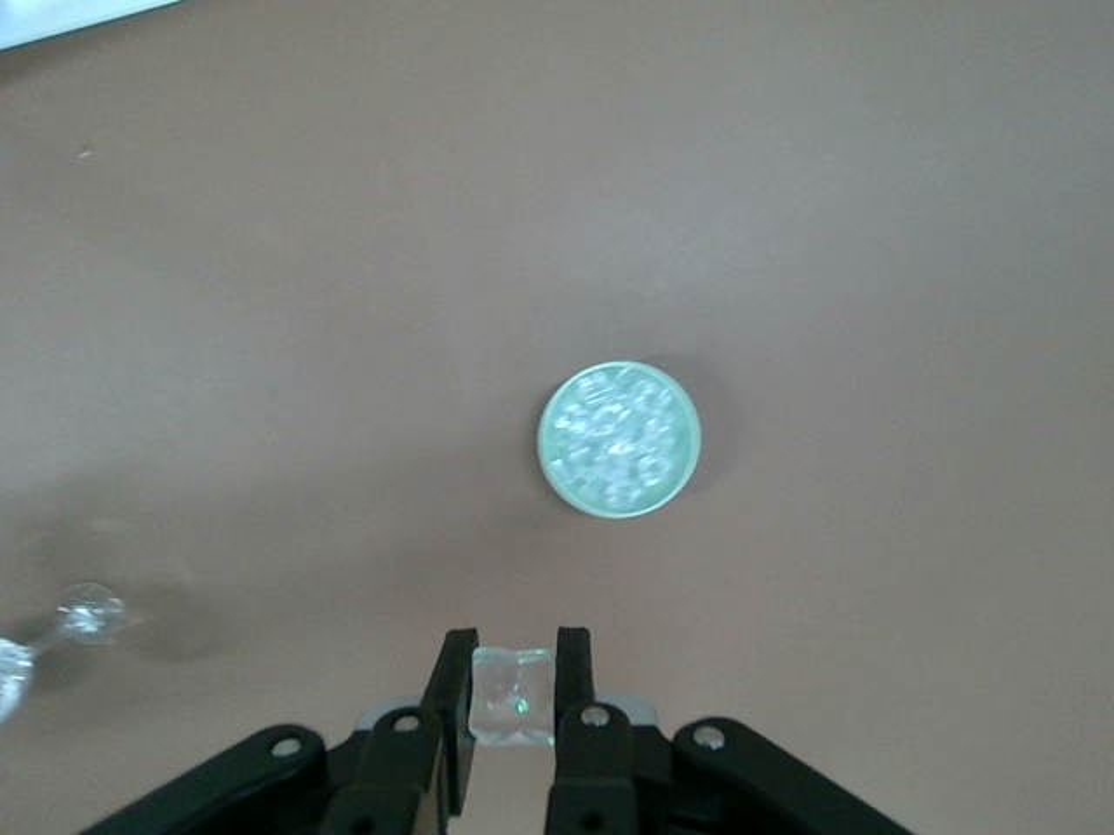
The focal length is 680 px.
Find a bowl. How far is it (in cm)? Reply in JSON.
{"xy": [620, 440], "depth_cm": 58.5}
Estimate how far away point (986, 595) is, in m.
0.626
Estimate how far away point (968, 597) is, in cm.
62.7
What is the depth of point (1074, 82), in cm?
56.0
